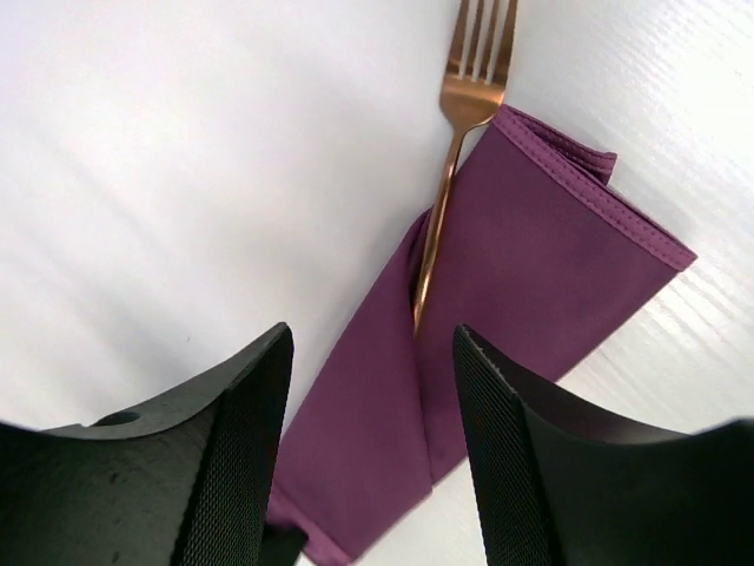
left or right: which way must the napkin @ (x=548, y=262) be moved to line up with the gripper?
left
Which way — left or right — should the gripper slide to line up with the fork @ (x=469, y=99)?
right
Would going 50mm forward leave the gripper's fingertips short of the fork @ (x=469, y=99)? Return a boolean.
true
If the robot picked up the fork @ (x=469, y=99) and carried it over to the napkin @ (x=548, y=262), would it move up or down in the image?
down
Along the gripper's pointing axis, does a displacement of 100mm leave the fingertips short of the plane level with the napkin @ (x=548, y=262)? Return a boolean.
false
